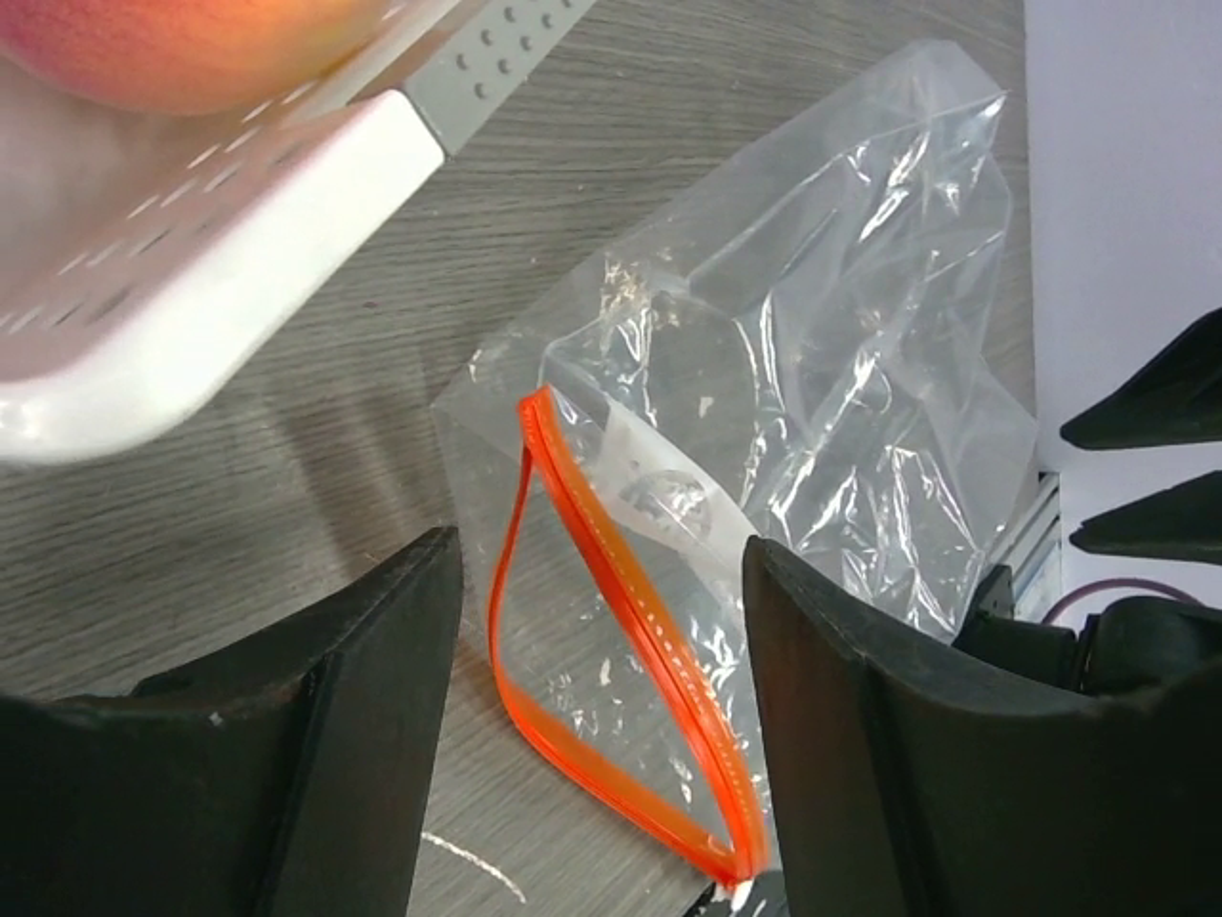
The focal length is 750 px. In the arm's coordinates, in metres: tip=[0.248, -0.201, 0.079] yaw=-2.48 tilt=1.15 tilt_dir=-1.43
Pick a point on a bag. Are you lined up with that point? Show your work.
Bag: pixel (760, 367)
Where the gripper would land if lowered straight down: (410, 531)
Offset right in the image ≈ 0.161 m
Offset up in the image ≈ 0.062 m
Image right, in the arm's axes = (cos(yaw), sin(yaw)) = (cos(-2.48), sin(-2.48)) = (-0.789, -0.614)
Image up, in the arm's axes = (-sin(yaw), cos(yaw)) = (0.614, -0.789)
Move = offset right * image right + offset up * image up = 0.161 * (-0.789, -0.614) + 0.062 * (0.614, -0.789) = (-0.089, -0.148) m
New position = tip + move = (0.248, -0.201) + (-0.089, -0.148) = (0.159, -0.349) m
Distance to move = sqrt((-0.089)^2 + (-0.148)^2) = 0.173 m
Lined up (within 0.02 m)? 0.173 >= 0.02, so no
